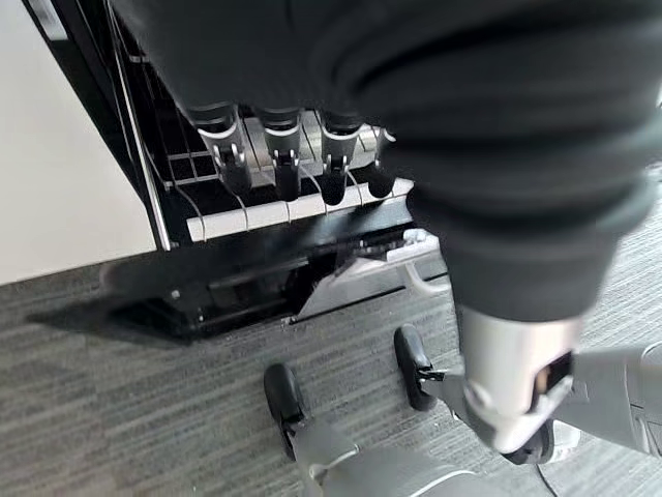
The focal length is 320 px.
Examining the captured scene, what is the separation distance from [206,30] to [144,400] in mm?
747

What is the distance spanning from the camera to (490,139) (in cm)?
5.9

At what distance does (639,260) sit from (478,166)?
1.32m

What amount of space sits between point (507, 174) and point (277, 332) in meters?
0.71

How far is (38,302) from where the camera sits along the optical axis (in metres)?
0.66

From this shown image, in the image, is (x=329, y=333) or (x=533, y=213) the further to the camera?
(x=329, y=333)

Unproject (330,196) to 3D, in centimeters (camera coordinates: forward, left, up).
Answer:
(19.6, 0.4, 4.2)

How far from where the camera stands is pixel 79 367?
2.090 ft

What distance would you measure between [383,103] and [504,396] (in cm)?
12.2

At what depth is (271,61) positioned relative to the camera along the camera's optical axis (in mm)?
70

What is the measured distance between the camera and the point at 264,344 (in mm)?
722

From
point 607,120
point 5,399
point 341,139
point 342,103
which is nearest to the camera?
point 607,120

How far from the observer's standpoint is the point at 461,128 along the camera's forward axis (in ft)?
0.20

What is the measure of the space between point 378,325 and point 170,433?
487 millimetres

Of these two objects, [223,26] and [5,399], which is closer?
[223,26]

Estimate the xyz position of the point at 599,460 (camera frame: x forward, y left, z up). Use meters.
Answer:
(0.830, -0.675, -0.501)

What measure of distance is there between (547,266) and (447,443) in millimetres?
806

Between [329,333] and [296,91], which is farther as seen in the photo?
[329,333]

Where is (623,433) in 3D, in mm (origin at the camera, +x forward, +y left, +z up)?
(334, -297, -174)

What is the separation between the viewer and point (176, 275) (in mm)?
176

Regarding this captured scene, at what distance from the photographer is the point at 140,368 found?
659mm

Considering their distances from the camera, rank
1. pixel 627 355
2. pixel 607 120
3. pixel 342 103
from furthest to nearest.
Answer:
pixel 627 355 > pixel 342 103 > pixel 607 120

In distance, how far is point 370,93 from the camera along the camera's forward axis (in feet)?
0.21
